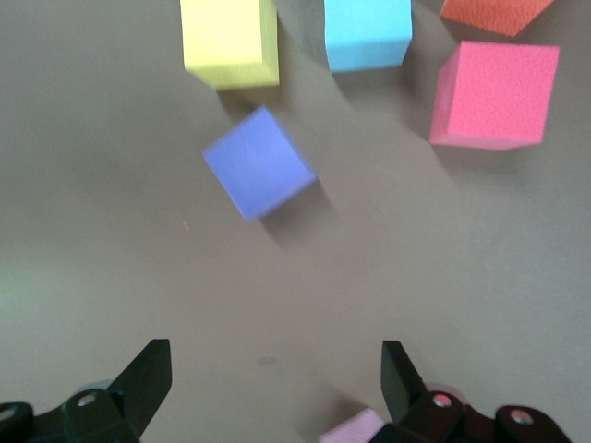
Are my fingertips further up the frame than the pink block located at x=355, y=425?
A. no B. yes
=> B.
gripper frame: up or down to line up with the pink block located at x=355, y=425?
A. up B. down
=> B.
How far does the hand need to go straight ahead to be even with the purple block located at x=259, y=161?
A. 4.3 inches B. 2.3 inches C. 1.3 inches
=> A.
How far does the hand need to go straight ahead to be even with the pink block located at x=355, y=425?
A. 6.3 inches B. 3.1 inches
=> A.
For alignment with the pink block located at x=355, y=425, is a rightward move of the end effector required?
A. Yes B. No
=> A.
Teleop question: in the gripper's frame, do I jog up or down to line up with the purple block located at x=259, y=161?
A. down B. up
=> B.
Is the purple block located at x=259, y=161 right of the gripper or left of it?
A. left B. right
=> A.
